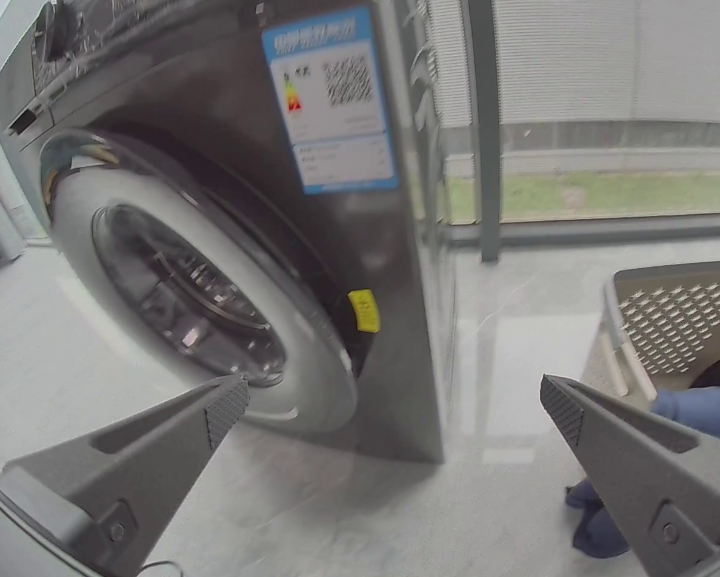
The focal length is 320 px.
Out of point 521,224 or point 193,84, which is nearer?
point 193,84

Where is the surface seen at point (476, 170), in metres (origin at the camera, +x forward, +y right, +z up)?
(0.806, 0.327, 0.323)

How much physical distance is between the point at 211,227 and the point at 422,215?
14.6 cm

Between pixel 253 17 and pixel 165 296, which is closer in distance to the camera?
pixel 253 17

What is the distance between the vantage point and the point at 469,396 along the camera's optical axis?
692mm

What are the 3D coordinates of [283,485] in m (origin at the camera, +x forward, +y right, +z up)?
(0.638, -0.164, -0.424)

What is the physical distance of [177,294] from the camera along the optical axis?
51.4 cm

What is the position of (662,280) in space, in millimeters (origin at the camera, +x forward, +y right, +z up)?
(385, 486, -12)

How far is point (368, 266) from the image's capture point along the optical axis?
0.250m

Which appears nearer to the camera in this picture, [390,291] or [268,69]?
[268,69]

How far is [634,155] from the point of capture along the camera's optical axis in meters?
0.741

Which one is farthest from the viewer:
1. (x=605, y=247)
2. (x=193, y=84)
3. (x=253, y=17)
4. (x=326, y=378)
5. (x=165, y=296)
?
(x=605, y=247)

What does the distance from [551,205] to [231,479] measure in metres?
1.223

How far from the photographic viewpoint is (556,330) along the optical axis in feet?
2.436

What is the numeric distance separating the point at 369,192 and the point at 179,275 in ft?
1.445

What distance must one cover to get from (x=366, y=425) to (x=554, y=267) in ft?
2.533

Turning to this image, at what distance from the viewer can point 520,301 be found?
84.6 centimetres

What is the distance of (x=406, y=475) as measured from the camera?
60.3cm

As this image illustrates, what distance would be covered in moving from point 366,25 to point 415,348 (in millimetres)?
275

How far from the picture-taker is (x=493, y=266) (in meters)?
0.972

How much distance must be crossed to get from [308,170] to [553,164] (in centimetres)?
97.3

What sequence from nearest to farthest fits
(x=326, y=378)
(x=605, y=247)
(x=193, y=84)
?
(x=193, y=84) < (x=326, y=378) < (x=605, y=247)

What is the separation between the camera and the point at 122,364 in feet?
3.236
